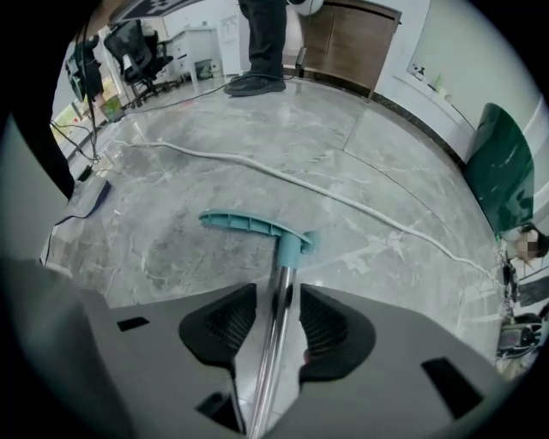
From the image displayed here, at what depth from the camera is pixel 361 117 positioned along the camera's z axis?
0.409m

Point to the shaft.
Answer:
(273, 343)

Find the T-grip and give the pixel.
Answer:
(250,225)

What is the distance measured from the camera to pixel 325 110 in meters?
0.388

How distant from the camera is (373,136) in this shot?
0.333m
